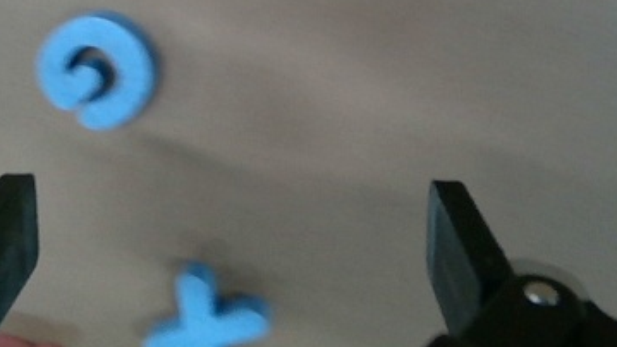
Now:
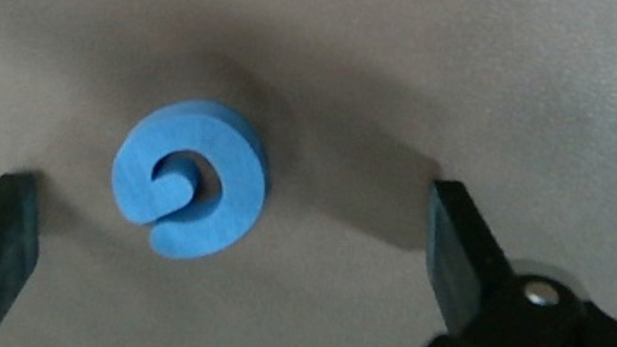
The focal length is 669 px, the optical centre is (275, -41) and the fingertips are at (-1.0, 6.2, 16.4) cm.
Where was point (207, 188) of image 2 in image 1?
[112, 74]
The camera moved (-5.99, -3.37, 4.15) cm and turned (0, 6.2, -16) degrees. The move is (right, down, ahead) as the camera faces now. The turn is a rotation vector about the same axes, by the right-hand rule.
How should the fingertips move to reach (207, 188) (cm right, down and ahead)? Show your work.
In image 1: (112, 74)
Lens distortion: small
With the camera's turn undone = (112, 74) rotated by (0, -6.2, 16) degrees = (7, 17)
Shift in x = 7 - 207 = -200 px
Pixels from centre = 7 - 275 = -268 px
Depth = (focal length * move right - pixels from centre * move ahead) / shift = (669 * (-5.99) - (-268) * 4.15) / (-200) = (-4007.31 - (-1112.2)) / (-200) = -2895.11 / (-200) = 14.5 cm
Right of the camera = (x - centre x) * depth / focal length = (207 - 275) * 14.5 / 669 = -1.5 cm
Down from the camera = (y - centre y) * depth / focal length = (188 - (-41)) * 14.5 / 669 = 5.0 cm
From the fingertips = (right, down, depth) - fingertips = (-1.5, 5.0, 14.5) - (-1.0, 6.2, 16.4) = (-0.5, -1.2, -1.9) cm
Between the fingers? maybe
